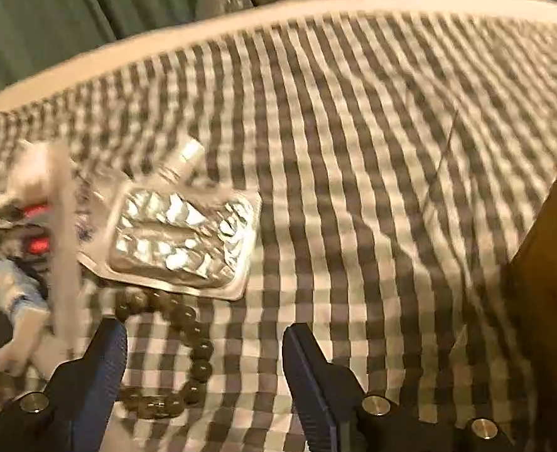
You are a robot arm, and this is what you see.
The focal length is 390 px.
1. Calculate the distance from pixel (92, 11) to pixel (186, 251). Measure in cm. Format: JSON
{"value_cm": 218.4}
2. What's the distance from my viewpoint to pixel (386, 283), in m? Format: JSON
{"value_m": 0.198}
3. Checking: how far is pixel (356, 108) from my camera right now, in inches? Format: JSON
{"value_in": 11.4}
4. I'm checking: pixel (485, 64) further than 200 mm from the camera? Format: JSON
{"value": true}
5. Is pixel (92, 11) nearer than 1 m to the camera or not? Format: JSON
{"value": false}
